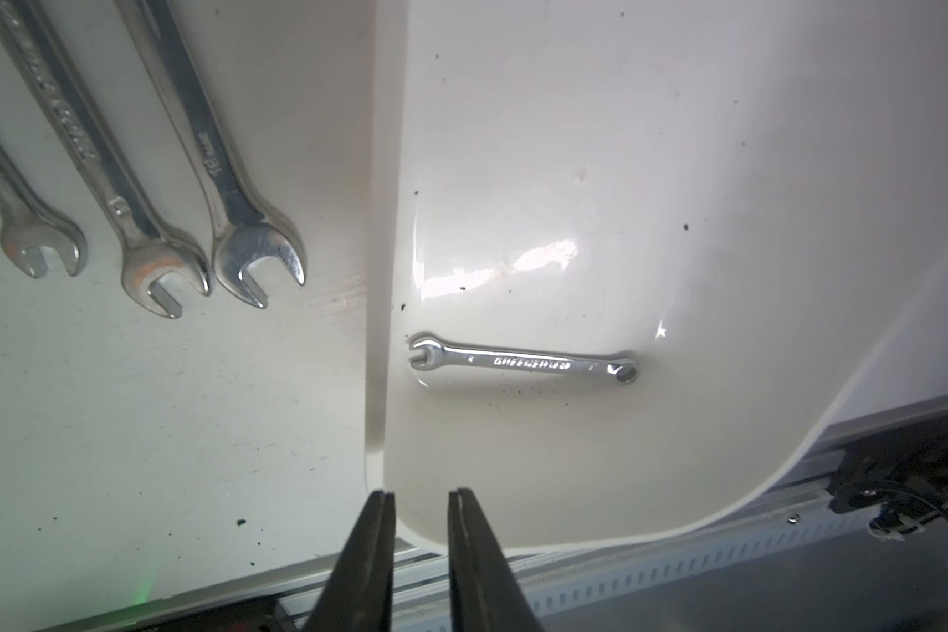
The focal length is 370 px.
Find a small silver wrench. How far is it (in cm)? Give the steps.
Location: (616, 368)
Edge pixels: (419, 351), (639, 366)
Span in the image = √((639 - 419)² + (366 - 351)²) = 221 px
Physical span ≈ 11.0 cm
Depth = focal length · physical span / span in the image = 370 · 11.0 / 221 = 18.4 cm
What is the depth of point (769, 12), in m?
0.127
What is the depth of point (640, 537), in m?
0.147
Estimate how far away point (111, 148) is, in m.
0.123
